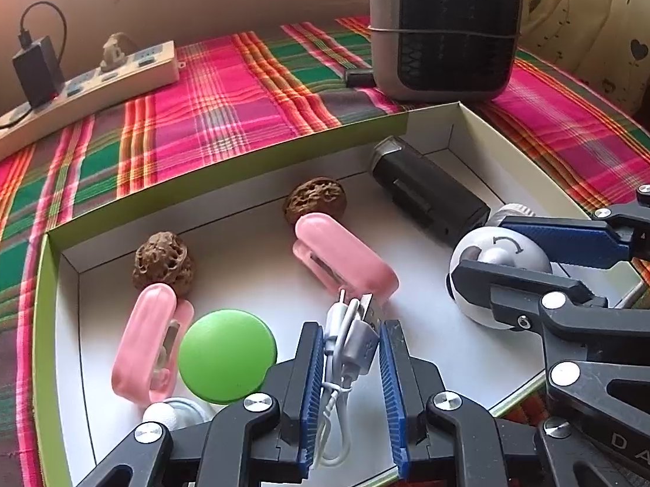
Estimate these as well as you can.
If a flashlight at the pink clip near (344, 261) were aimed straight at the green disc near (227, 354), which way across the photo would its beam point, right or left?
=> left
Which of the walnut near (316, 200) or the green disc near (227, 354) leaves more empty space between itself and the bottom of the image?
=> the walnut
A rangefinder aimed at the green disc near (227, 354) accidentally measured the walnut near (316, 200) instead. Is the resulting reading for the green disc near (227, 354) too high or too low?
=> too high
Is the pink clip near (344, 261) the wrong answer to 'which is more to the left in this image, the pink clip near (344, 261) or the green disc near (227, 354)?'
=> yes
